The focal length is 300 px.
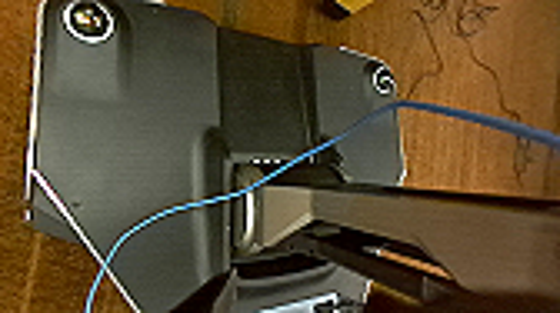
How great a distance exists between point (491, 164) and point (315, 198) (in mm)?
1493

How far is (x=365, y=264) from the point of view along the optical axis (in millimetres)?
248

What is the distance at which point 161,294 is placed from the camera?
37.7cm

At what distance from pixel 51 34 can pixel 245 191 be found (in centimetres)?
29.5

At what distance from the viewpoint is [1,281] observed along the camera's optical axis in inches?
21.70

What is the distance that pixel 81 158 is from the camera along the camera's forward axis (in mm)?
362

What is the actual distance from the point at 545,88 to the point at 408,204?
83.55 inches

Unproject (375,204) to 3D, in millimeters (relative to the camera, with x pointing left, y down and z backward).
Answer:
(-74, 37, -234)

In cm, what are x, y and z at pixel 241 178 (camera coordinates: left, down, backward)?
(5.0, 2.8, -39.4)

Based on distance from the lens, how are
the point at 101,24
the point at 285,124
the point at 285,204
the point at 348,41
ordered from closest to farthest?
the point at 285,204 → the point at 101,24 → the point at 285,124 → the point at 348,41

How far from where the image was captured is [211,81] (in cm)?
45.2

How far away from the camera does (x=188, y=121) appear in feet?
1.401

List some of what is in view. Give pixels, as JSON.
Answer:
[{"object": "blue cable", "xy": [251, 188]}]

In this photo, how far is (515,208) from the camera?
16.0cm

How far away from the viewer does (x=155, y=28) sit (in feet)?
1.392

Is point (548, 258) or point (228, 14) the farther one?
point (228, 14)

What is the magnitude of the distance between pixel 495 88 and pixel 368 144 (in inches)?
47.93
